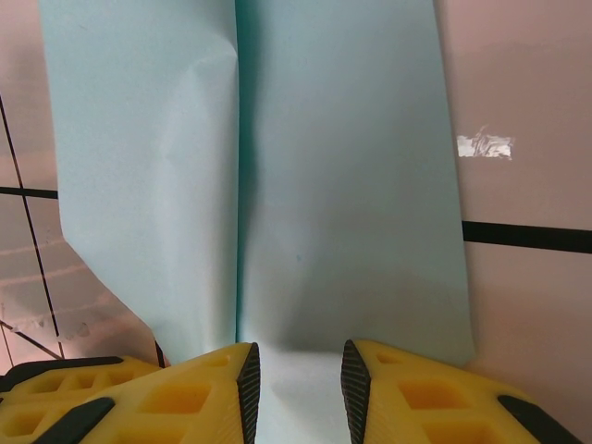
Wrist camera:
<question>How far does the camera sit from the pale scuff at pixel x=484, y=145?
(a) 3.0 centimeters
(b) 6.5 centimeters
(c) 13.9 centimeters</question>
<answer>b</answer>
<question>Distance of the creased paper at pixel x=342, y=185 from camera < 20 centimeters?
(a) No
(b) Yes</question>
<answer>b</answer>
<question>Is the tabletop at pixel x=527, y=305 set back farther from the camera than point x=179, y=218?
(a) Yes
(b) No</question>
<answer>b</answer>
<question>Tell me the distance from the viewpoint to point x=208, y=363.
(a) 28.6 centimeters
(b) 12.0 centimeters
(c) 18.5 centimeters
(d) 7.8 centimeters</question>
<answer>d</answer>
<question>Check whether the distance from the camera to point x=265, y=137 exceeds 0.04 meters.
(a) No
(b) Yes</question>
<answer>b</answer>
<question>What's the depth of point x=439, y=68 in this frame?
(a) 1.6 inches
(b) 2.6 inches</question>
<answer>b</answer>
